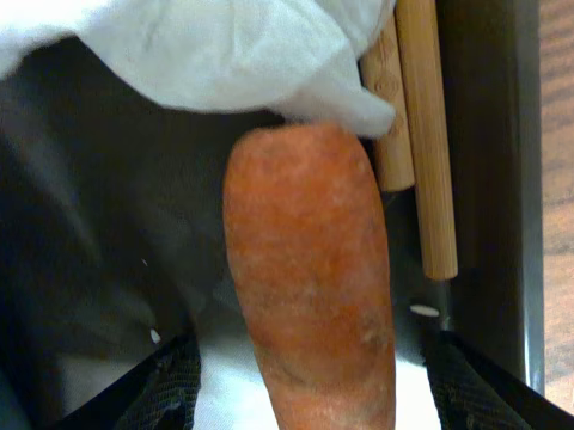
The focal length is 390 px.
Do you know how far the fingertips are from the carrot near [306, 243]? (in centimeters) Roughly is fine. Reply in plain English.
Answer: The separation between the fingertips and the carrot near [306, 243] measures 5 cm.
